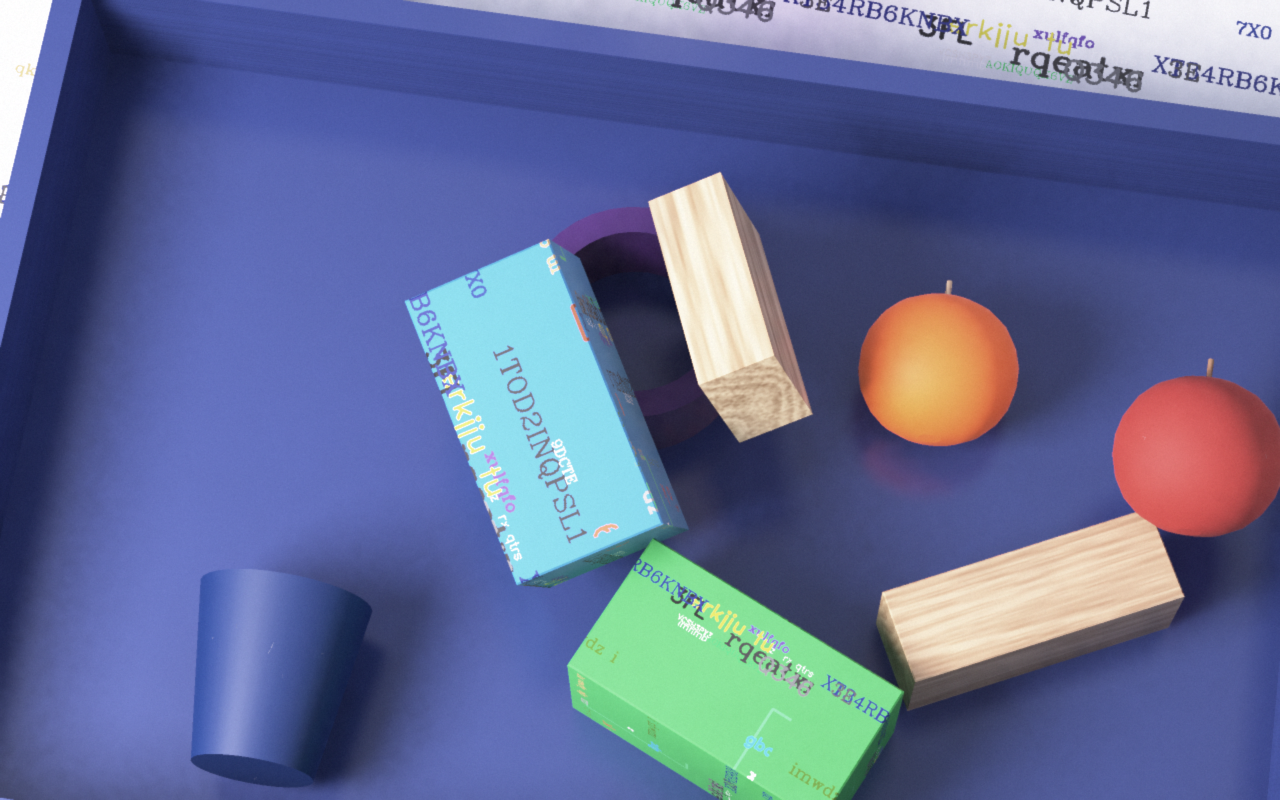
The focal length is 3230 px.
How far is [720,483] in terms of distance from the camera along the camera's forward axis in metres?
1.461

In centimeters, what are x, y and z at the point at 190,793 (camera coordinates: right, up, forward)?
(-19.7, -17.2, 141.6)

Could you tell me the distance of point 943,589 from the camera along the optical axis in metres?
1.390

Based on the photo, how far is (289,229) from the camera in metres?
1.505

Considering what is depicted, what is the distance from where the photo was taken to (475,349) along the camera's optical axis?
1.355 meters

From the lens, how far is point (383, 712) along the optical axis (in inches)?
56.18

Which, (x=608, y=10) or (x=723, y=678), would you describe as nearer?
(x=723, y=678)

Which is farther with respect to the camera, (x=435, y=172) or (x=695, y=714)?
(x=435, y=172)

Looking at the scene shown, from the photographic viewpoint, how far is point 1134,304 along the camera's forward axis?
4.880ft

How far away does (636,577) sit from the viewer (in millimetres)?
1370

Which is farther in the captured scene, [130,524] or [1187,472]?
[130,524]

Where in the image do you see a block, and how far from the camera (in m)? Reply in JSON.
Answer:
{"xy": [1028, 609], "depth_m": 1.387}

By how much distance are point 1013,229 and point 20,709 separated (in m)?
0.502

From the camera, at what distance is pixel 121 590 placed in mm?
1447

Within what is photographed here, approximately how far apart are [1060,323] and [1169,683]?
0.175 meters

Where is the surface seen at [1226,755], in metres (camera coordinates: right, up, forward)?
(0.257, -0.156, 1.416)

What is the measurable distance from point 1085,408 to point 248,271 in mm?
390

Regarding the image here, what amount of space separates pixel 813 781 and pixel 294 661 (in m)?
0.224
